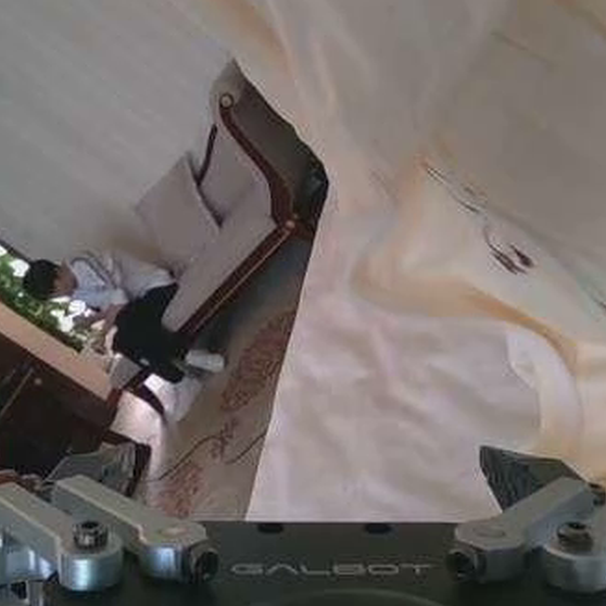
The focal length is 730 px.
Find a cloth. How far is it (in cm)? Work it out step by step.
Location: (113, 278)
Endpoints: (76, 281), (171, 281)
Size in pixels = 171 - 76 = 95 px
True size: about 52.2 cm
Distance from the camera = focal length * true size / size in pixels = 730 * 52.2 / 95 = 401.1 cm
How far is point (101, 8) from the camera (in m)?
3.766
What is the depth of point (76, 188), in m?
4.397
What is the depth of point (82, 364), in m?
5.523
